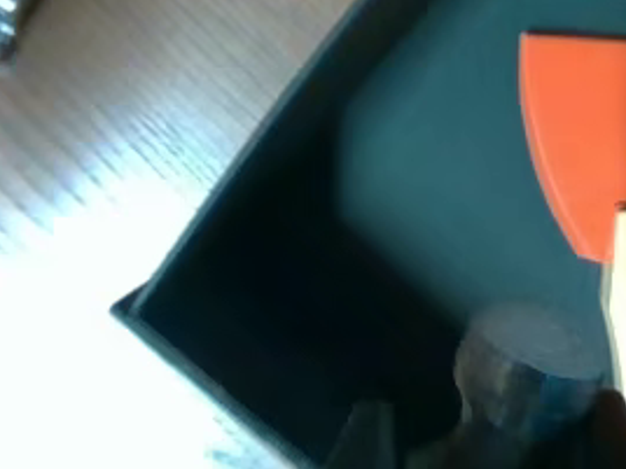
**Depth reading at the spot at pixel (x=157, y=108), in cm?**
25.9 cm

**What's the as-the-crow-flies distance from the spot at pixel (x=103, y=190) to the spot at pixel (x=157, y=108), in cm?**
3.3 cm

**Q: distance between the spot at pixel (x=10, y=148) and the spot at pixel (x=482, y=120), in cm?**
15.8 cm

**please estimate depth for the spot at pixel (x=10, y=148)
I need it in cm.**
26.9 cm

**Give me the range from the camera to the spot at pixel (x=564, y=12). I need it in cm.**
23.1 cm

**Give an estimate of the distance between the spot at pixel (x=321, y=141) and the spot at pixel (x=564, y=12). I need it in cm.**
8.9 cm

